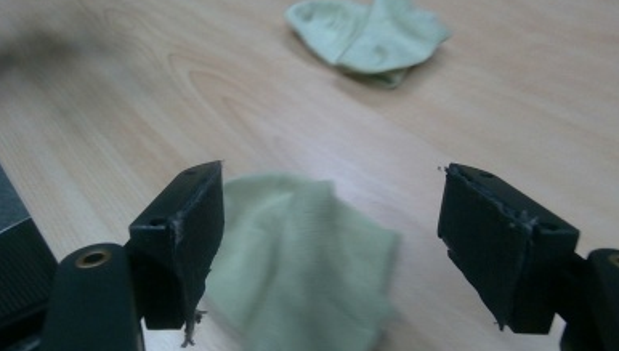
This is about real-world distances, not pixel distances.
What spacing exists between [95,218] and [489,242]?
0.593 feet

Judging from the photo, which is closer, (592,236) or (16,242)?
(592,236)

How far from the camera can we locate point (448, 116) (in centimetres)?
21.1

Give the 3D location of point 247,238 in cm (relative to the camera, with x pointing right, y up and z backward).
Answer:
(-3.0, -3.0, -16.7)

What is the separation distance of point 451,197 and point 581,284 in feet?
0.112

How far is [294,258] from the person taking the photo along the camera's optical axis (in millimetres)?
161

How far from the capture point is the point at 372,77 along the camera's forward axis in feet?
0.758

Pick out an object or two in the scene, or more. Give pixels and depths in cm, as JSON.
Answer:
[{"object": "counter", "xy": [157, 82], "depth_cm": 23.5}, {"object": "folded sock", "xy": [371, 34], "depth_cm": 23.8}, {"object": "pale green sock", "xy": [303, 274], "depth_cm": 15.6}]

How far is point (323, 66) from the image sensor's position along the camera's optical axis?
0.785ft

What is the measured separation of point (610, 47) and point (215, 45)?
0.902ft

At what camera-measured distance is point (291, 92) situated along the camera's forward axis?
226 mm

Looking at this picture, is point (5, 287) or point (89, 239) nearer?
point (89, 239)

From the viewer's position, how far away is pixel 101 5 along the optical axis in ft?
0.962

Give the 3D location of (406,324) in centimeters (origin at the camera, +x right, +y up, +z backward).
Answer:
(4.0, -6.1, -14.5)

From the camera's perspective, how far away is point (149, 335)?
0.478 feet

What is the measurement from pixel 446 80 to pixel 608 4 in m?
0.160

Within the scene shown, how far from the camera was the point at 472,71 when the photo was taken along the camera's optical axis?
0.232 meters

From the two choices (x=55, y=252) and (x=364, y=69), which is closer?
(x=55, y=252)
